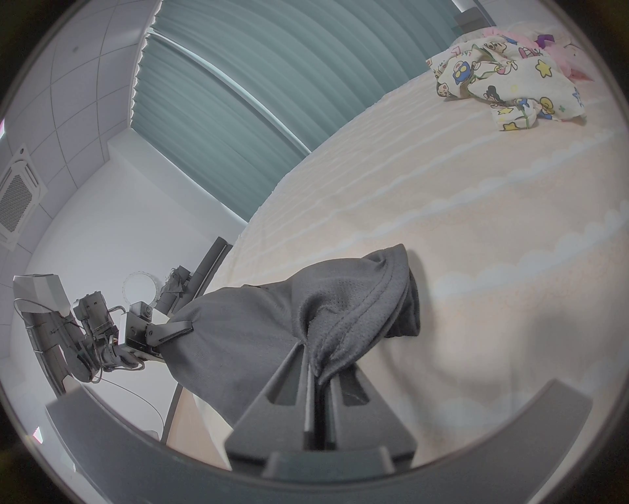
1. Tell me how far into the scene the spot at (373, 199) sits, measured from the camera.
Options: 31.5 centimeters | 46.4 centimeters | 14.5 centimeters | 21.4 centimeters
21.4 centimeters
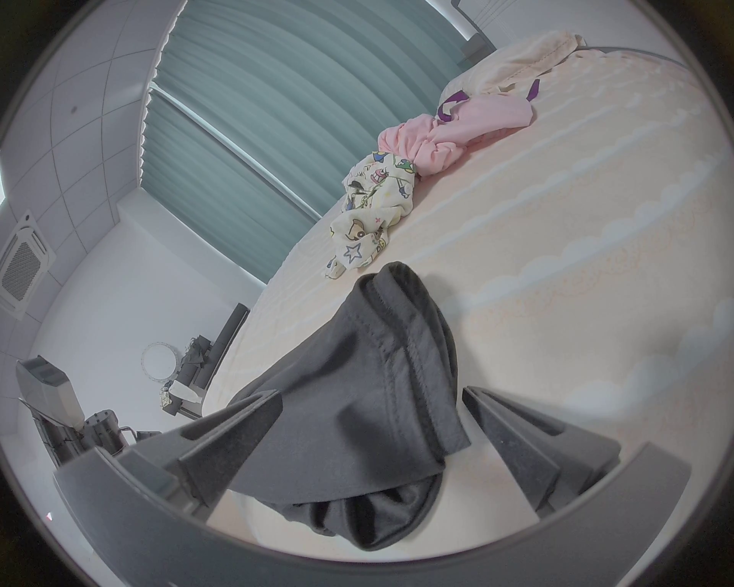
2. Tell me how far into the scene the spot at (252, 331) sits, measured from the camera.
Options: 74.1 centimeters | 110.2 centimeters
74.1 centimeters
